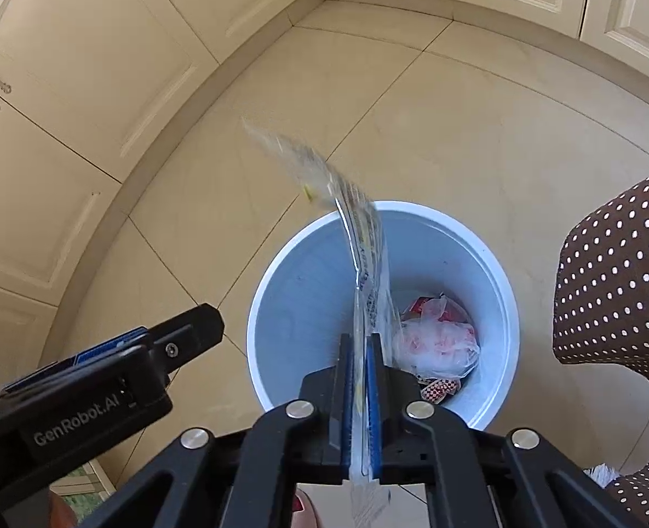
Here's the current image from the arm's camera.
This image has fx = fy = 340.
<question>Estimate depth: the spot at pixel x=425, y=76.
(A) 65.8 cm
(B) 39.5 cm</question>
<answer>(A) 65.8 cm</answer>
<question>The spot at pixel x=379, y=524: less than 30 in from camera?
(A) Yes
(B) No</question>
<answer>(A) Yes</answer>
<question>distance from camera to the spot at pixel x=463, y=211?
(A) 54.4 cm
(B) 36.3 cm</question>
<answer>(A) 54.4 cm</answer>
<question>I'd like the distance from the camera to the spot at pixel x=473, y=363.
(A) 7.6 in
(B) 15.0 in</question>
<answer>(B) 15.0 in</answer>
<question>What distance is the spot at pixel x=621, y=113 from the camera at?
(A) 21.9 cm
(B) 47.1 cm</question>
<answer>(B) 47.1 cm</answer>
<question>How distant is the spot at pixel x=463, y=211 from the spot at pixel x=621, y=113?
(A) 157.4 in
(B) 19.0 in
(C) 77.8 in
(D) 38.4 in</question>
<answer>(B) 19.0 in</answer>
